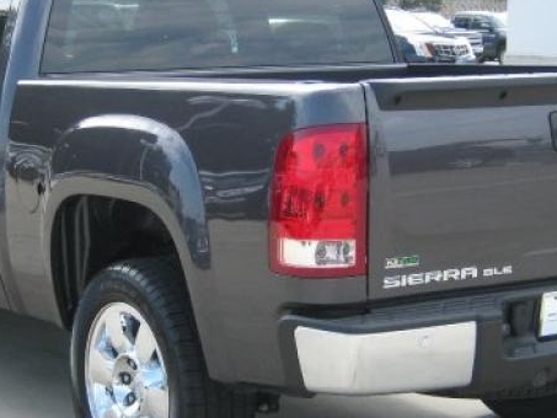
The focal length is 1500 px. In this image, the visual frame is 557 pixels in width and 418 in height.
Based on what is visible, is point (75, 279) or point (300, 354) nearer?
point (300, 354)

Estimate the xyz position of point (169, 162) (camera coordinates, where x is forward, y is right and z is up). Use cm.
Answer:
(464, -34, 14)

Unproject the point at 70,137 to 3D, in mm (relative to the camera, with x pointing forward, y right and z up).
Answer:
(5130, -710, 246)

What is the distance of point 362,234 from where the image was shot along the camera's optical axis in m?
4.25

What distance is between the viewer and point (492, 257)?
4.51 m

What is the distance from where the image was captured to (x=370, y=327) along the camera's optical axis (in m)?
4.21

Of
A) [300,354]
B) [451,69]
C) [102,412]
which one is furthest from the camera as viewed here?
[451,69]

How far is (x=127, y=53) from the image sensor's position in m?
5.82

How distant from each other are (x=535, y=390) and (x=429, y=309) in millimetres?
763

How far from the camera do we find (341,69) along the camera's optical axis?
6345 millimetres

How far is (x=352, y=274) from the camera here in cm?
426

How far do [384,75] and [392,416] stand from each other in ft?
4.73

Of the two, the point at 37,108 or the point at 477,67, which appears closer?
the point at 37,108

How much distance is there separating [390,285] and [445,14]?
59014 mm

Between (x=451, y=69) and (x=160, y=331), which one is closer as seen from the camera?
(x=160, y=331)

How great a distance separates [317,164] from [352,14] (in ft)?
7.78

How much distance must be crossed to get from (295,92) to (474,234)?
2.26 ft

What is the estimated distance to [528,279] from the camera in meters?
4.61

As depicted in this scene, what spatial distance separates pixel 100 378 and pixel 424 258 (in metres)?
1.36

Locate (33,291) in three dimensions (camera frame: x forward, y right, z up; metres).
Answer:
(5.58, -0.91, -0.31)

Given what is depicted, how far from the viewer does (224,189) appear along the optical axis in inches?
176

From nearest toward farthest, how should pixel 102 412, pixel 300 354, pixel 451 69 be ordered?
pixel 300 354
pixel 102 412
pixel 451 69

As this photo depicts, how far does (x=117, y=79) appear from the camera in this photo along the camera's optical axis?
573cm
